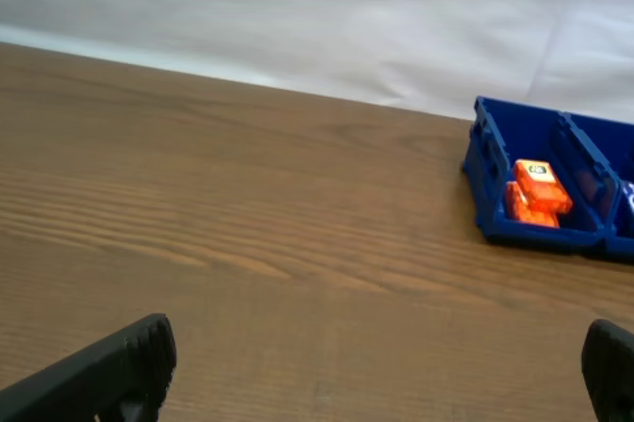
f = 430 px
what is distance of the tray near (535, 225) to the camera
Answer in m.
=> 0.361
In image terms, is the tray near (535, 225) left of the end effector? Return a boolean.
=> False
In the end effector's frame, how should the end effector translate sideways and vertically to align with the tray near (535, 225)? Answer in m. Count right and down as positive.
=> (0.125, 0.116)
